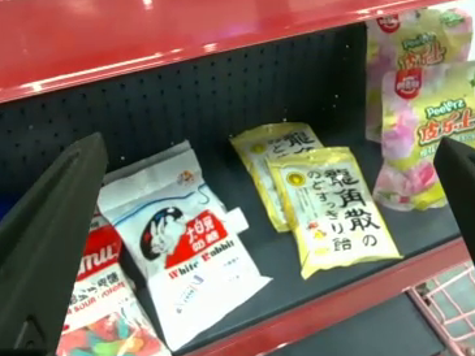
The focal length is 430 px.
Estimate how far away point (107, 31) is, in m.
0.174
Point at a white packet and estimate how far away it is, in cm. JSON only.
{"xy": [162, 208], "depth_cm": 53.2}
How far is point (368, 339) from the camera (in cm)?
84.9
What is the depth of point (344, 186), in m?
0.593
